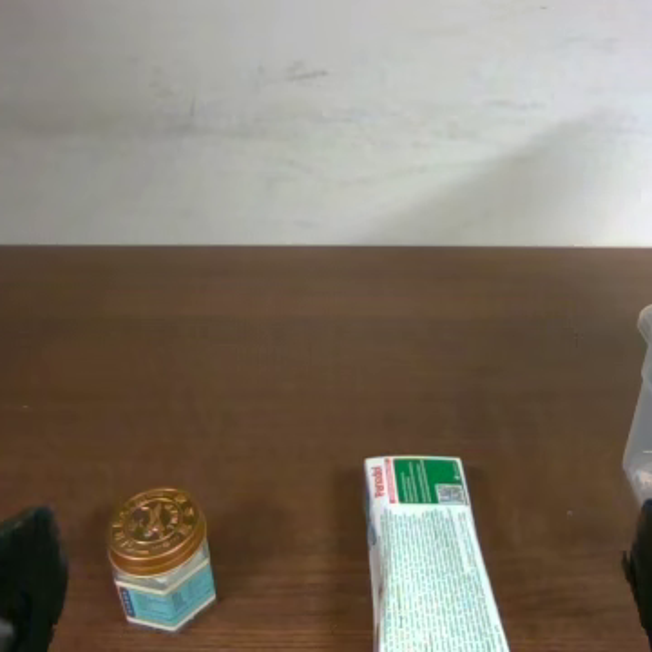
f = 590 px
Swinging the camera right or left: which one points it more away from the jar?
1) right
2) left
1
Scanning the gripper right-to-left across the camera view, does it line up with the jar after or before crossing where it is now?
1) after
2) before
1
